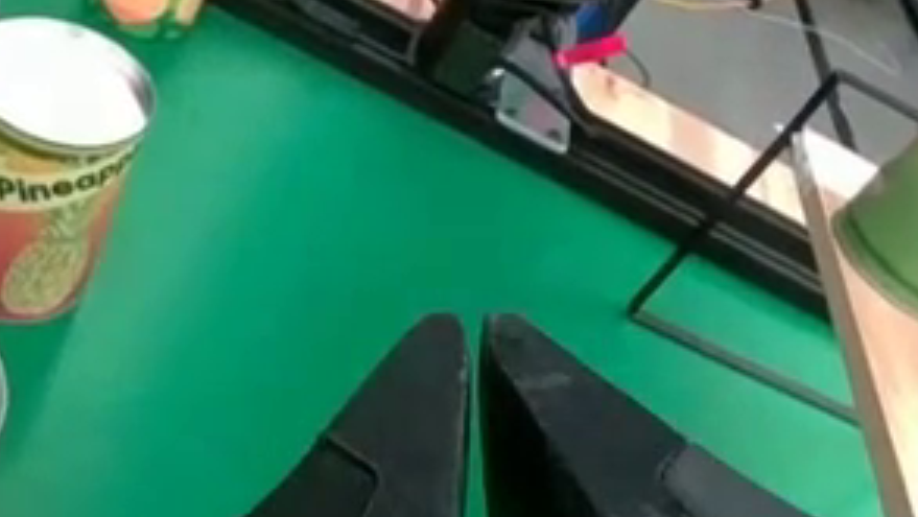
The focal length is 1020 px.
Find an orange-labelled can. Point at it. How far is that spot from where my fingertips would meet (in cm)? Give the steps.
Where the fingertips would meet: pixel (489, 365), depth: about 10.9 cm
Orange-labelled can: pixel (57, 101), depth: about 35.3 cm
Forward = object depth - fingertip depth = 35.3 - 10.9 = 24.4 cm
Right of the fingertips: about -12.5 cm
Down from the fingertips: about -5.0 cm
Distance = sqrt(forward^2 + right^2 + down^2) = sqrt(24.4^2 + (-12.5)^2 + (-5.0)^2) = 27.9 cm
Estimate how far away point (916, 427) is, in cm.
35.2
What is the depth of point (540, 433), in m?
0.078
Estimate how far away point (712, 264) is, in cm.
66.3
